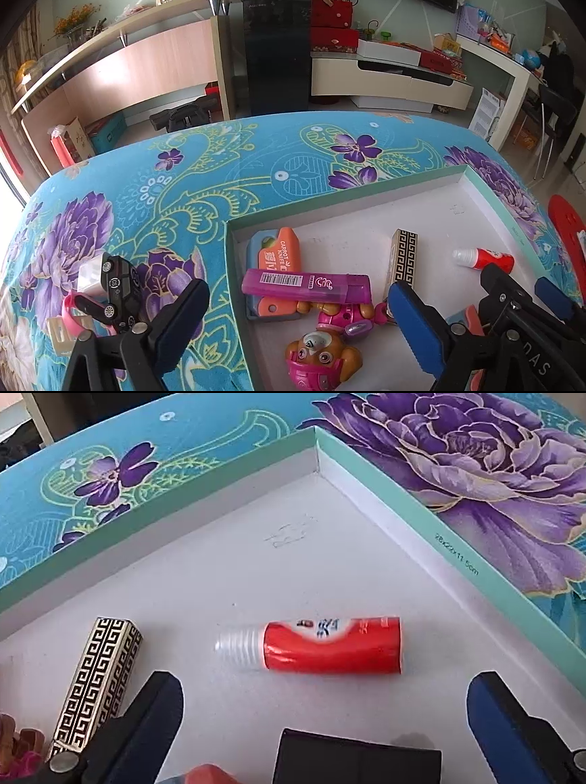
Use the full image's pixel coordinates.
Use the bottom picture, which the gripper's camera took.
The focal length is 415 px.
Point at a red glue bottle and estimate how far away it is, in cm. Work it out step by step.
Pixel: (325, 646)
Opposite edges: (307, 620), (309, 674)
Span in the image = √((309 − 307)² + (674 − 620)²) = 54 px
True span ≈ 2.0 cm
Distance = focal length × true span ÷ span in the image = 415 × 2.0 ÷ 54 = 15.4 cm
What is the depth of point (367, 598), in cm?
18.6
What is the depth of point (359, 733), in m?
0.147
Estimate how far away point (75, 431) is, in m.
1.013
